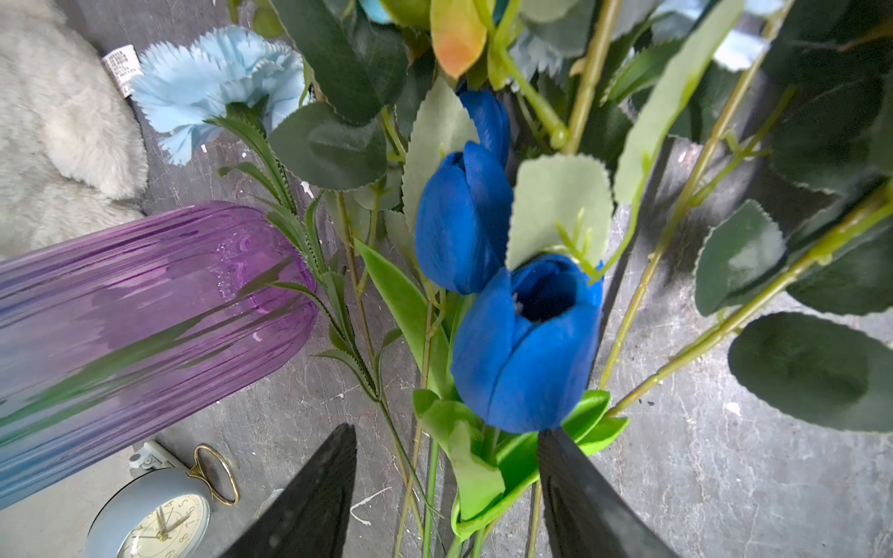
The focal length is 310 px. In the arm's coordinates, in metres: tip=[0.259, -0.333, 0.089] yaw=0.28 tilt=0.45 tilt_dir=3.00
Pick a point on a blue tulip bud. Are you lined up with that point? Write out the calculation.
Blue tulip bud: pixel (485, 109)
Spot straight below the gripper: (505, 329)
Offset right in the image ≈ -0.004 m
Offset up in the image ≈ 0.093 m
Image right, in the arm's axes = (cos(yaw), sin(yaw)) = (cos(0.28), sin(0.28)) = (0.961, 0.276)
Image up, in the arm's axes = (-sin(yaw), cos(yaw)) = (-0.276, 0.961)
Move = offset right * image right + offset up * image up = -0.004 * (0.961, 0.276) + 0.093 * (-0.276, 0.961) = (-0.030, 0.088) m
New position = tip + move = (0.259, -0.333) + (-0.030, 0.088) = (0.229, -0.245) m
Distance to move = sqrt((-0.030)^2 + 0.088^2) = 0.093 m
Lined up (within 0.02 m)? 0.093 >= 0.02, so no
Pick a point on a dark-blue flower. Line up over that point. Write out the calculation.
Dark-blue flower: pixel (463, 215)
Spot straight below the gripper: (505, 329)
Offset right in the image ≈ -0.001 m
Offset up in the image ≈ 0.063 m
Image right, in the arm's axes = (cos(yaw), sin(yaw)) = (cos(0.28), sin(0.28)) = (0.961, 0.276)
Image up, in the arm's axes = (-sin(yaw), cos(yaw)) = (-0.276, 0.961)
Move = offset right * image right + offset up * image up = -0.001 * (0.961, 0.276) + 0.063 * (-0.276, 0.961) = (-0.018, 0.060) m
New position = tip + move = (0.259, -0.333) + (-0.018, 0.060) = (0.241, -0.273) m
Distance to move = sqrt((-0.018)^2 + 0.060^2) = 0.063 m
Lined up already (within 0.02 m)? 0.063 >= 0.02, so no
